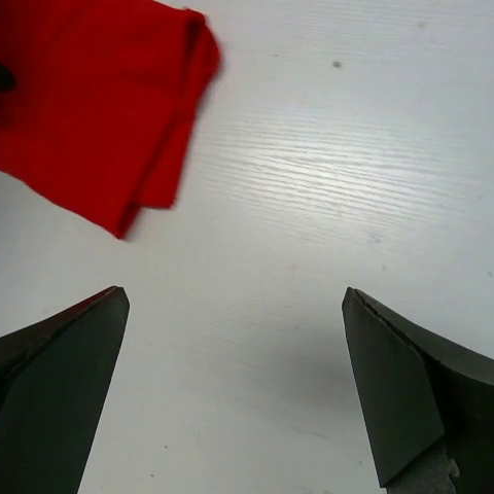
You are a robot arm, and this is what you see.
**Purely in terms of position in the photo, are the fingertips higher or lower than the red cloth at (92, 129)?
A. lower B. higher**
A

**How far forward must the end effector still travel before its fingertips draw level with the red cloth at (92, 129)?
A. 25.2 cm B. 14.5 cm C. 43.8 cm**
A

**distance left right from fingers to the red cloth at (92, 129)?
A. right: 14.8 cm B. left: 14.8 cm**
B

